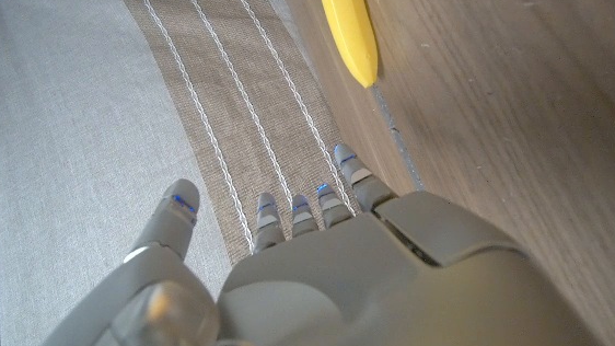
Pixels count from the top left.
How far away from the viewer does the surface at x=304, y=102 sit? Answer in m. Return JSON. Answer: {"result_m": 0.549}
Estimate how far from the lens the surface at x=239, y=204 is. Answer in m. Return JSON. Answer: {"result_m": 0.507}
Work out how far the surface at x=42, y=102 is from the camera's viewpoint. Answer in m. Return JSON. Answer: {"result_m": 0.588}
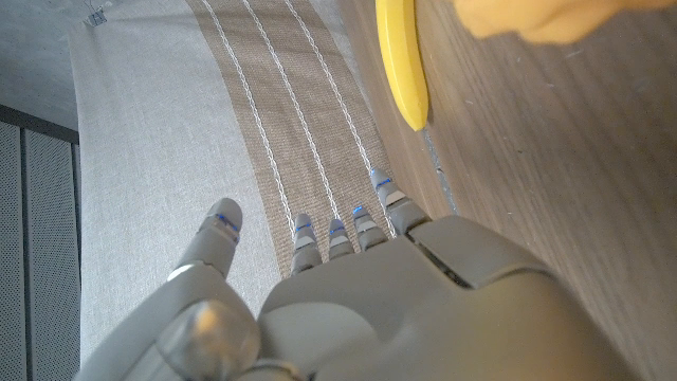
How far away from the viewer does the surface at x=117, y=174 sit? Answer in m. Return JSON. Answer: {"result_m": 0.635}
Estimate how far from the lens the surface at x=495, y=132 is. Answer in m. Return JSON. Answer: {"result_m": 0.161}
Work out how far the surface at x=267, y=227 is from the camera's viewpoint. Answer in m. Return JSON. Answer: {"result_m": 0.547}
